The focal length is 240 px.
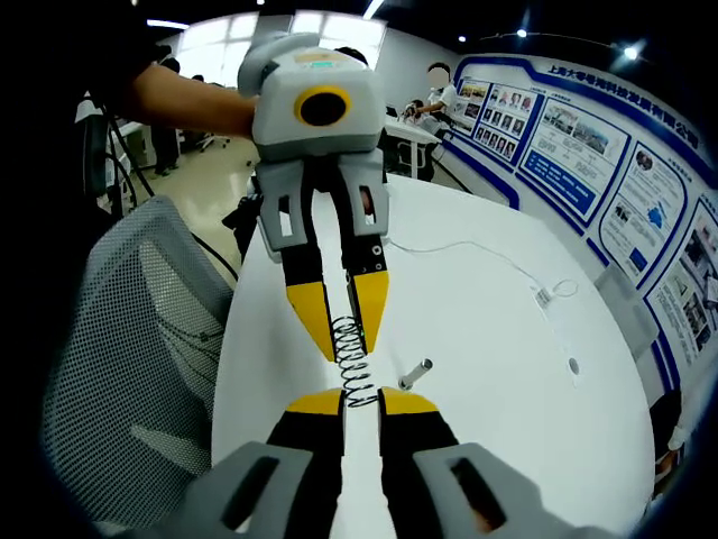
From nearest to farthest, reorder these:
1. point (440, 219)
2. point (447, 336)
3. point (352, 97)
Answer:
point (352, 97) < point (447, 336) < point (440, 219)

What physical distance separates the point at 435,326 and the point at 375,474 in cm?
21.2

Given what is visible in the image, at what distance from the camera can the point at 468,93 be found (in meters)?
2.82

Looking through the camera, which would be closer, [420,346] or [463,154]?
[420,346]

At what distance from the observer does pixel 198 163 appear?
87.30 inches

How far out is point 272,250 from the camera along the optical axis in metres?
0.13

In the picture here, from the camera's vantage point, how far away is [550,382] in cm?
27.9

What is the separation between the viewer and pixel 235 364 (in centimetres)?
21.8

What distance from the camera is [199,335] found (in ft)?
0.75

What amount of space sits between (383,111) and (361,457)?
0.907 feet

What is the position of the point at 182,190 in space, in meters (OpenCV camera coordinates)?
(-1.811, -0.878, 1.742)

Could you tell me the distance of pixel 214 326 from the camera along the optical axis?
261mm

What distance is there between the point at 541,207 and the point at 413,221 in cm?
237.1

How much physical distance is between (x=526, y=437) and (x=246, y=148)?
3.80m

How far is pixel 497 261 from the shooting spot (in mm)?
493

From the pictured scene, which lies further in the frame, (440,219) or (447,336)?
(440,219)

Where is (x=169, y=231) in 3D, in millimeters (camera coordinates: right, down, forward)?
(-202, -48, 184)

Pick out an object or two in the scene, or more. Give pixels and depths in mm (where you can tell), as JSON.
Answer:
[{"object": "spring", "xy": [350, 357]}, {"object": "short metal pin", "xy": [415, 374], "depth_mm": 221}]
